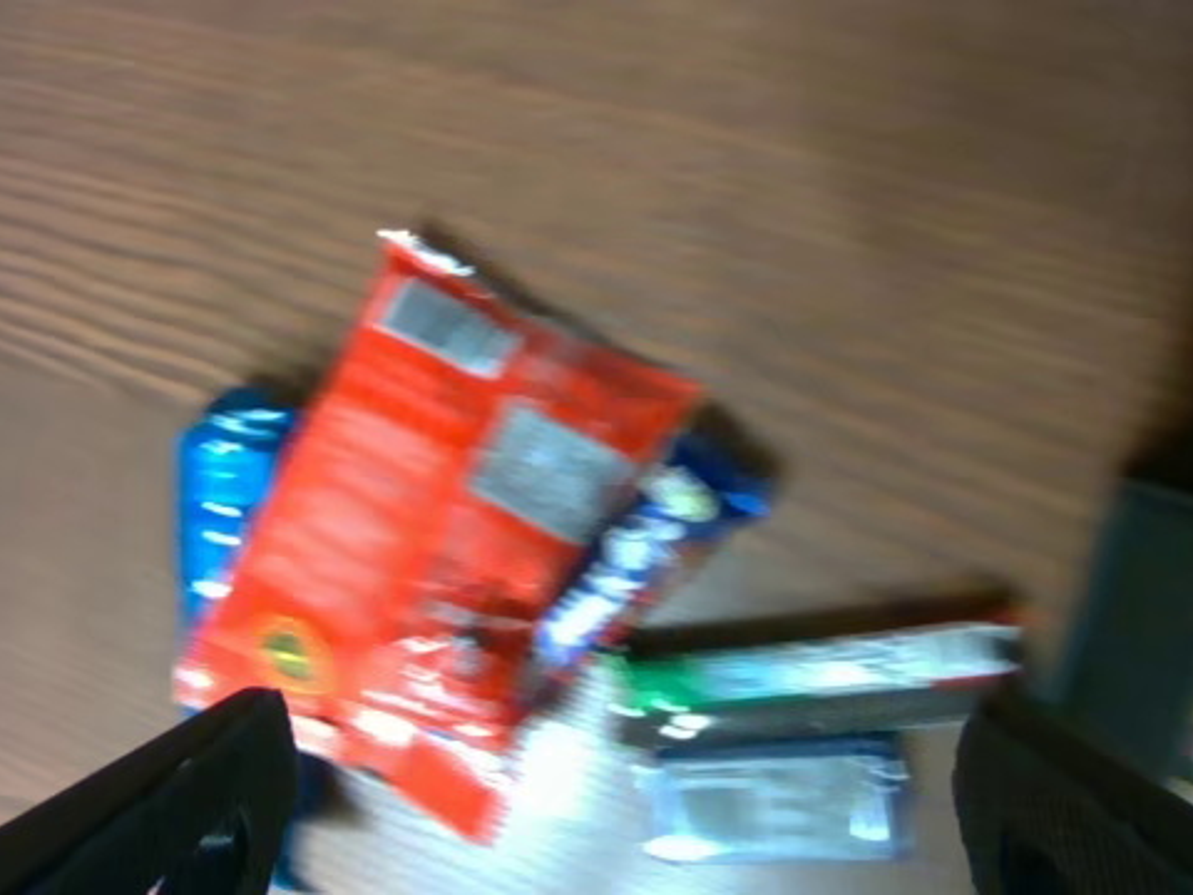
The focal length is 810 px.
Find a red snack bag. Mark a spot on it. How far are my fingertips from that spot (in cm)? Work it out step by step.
Where the fingertips would meet: at (609, 734), depth ≈ 9.5 cm
Red snack bag: at (488, 423), depth ≈ 24.9 cm
Ahead = object depth − fingertip depth = 24.9 − 9.5 = 15.4 cm
Right of the fingertips ≈ -3.9 cm
Down from the fingertips ≈ -4.1 cm
Distance = √(ahead² + right² + down²) = √(15.4² + (-3.9)² + (-4.1)²) = 16.4 cm
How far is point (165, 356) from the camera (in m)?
0.311
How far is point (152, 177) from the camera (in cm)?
30.5
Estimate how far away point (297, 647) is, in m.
0.252
